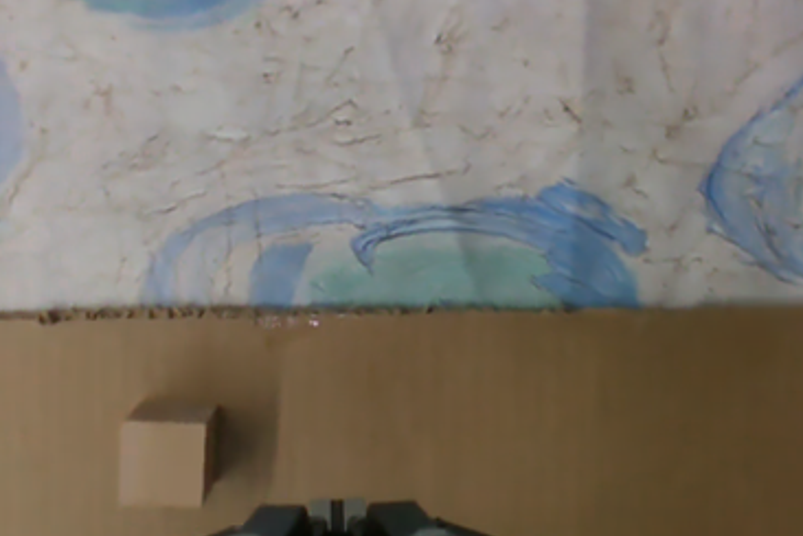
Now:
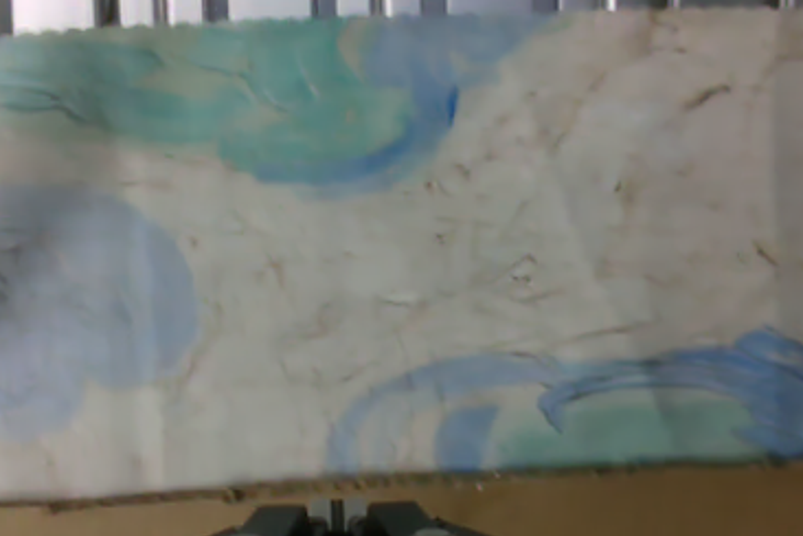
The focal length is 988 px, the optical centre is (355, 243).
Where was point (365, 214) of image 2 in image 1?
[194, 48]
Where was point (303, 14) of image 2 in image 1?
out of view
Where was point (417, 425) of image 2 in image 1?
[235, 259]
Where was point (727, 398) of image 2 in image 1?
[529, 248]
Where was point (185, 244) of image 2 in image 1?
[14, 67]
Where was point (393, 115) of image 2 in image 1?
out of view
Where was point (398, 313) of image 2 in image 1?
[221, 148]
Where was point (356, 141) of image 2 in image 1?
out of view
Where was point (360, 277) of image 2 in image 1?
[187, 111]
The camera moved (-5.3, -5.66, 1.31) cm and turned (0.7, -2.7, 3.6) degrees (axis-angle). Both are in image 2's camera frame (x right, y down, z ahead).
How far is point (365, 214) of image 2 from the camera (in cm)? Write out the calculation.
Same point in image 1: (194, 48)
Lens distortion: small
With the camera's turn undone = (194, 48) rotated by (-0.7, 2.7, -3.6) degrees = (230, 71)
Parallax in y = 71 − 214 = -143 px
Pixels from centre = 71 − 243 = -172 px
Depth = (focal length × move down − pixels from centre × move ahead) / parallax = (988 × (-5.66) − (-172) × 1.31) / (-143) = (-5592.08 − (-225.32)) / (-143) = -5366.76 / (-143) = 37.5 cm
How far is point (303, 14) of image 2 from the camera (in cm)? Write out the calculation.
Same point in image 1: out of view, so can't triangulate
Depth by eye ≈ 37.5 cm
